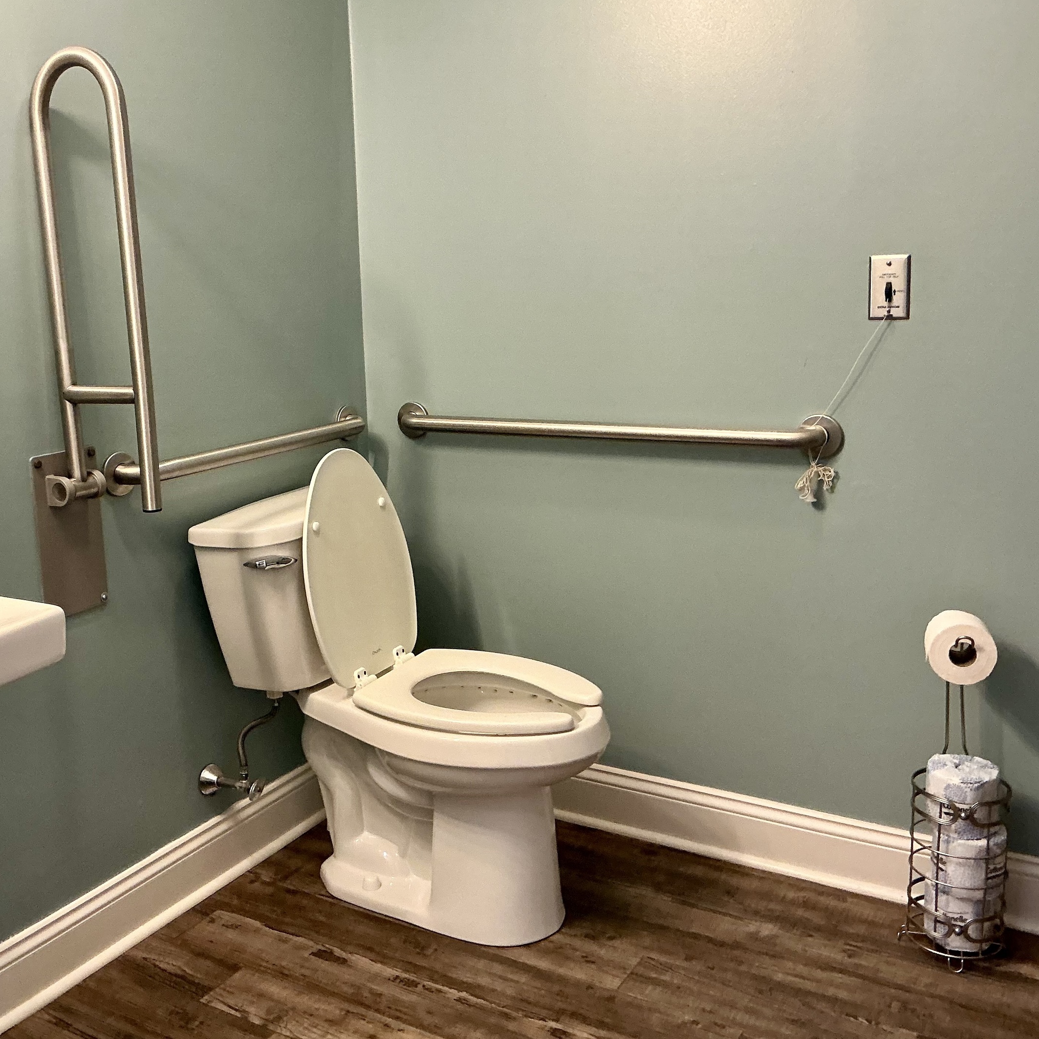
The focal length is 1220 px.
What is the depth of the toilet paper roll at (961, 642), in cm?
210.6
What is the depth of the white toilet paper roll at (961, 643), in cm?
210.6
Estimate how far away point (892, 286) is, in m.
2.164
